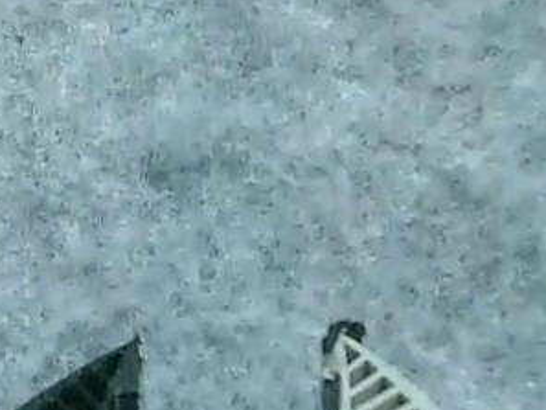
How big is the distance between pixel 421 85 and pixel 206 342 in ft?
0.19

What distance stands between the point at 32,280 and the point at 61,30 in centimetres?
4.7

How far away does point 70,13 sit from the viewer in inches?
6.07

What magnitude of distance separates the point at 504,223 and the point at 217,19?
0.204 ft

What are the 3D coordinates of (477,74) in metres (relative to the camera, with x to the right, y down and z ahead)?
(0.035, -0.023, 0.153)

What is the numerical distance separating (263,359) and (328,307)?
14 millimetres

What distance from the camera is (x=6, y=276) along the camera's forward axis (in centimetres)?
14.3

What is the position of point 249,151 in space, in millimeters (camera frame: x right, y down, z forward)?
(-4, -10, 149)

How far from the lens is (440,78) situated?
0.15m

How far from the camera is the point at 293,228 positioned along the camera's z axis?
0.15 m

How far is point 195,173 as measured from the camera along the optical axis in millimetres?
148

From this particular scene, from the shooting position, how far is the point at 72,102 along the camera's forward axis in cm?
15.1

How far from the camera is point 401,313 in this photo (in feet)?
0.47

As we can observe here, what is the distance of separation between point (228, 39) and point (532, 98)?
5.4 centimetres

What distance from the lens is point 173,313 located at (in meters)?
0.14

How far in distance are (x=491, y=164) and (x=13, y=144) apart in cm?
8.5

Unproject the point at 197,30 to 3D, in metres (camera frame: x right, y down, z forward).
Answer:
(-0.014, -0.032, 0.154)

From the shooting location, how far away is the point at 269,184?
0.15 meters
